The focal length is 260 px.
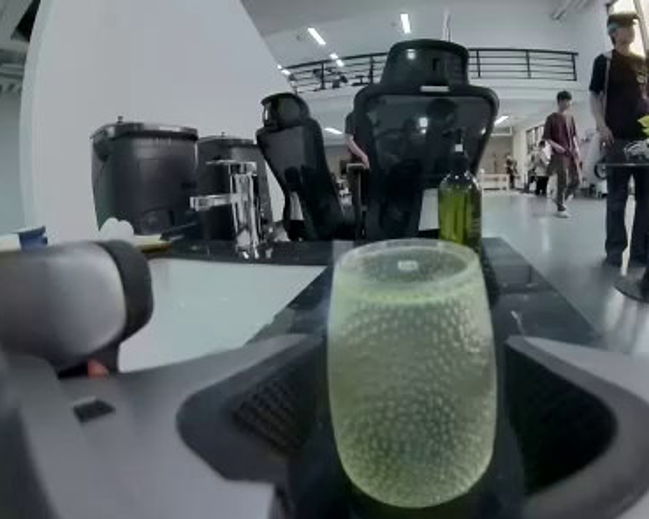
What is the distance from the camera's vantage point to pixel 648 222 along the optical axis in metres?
0.91

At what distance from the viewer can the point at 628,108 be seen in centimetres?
73.0

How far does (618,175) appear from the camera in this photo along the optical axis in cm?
97.0

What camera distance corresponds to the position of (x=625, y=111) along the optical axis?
2.487 ft

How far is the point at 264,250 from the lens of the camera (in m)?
0.54
